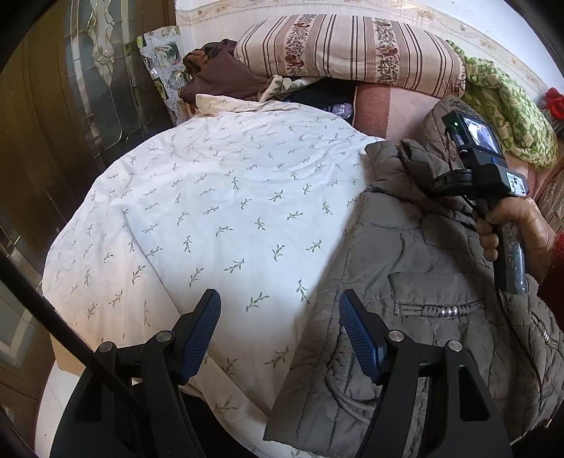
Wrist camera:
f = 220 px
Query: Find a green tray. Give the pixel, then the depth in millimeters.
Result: No green tray in view, so I can't say.
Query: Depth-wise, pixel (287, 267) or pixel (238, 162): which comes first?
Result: Should be pixel (287, 267).
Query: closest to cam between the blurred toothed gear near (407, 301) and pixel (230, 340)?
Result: I can't tell, because I don't see any blurred toothed gear.
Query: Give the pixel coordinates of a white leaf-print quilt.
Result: (211, 197)
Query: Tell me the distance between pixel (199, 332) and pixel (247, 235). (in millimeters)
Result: Somewhere around 197 mm.
